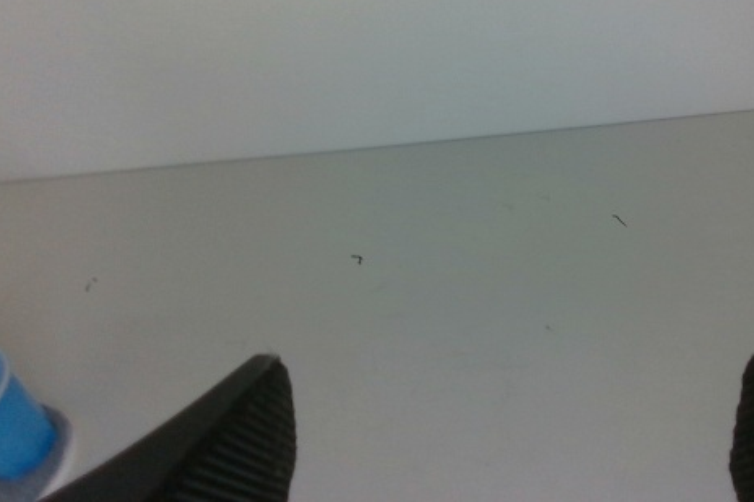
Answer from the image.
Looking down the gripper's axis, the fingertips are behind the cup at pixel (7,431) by 10.5 inches.
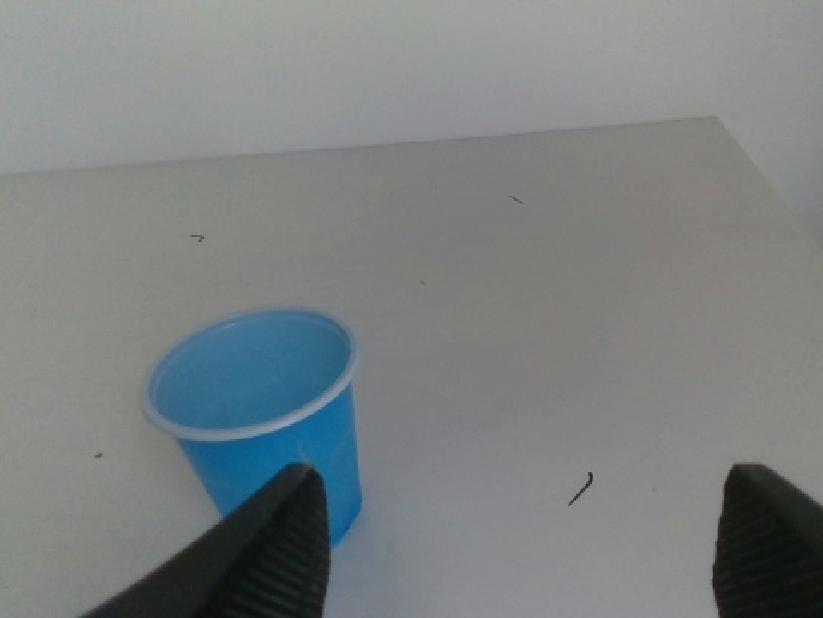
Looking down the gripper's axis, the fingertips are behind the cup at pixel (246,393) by 6.5 inches.
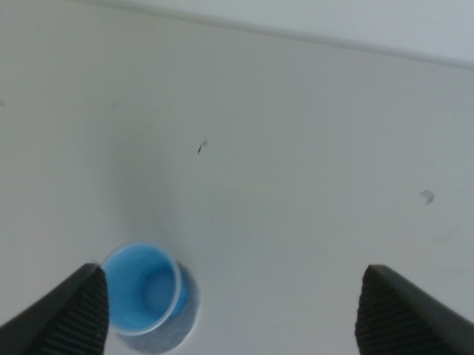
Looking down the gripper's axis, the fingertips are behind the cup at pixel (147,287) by 9.9 inches.
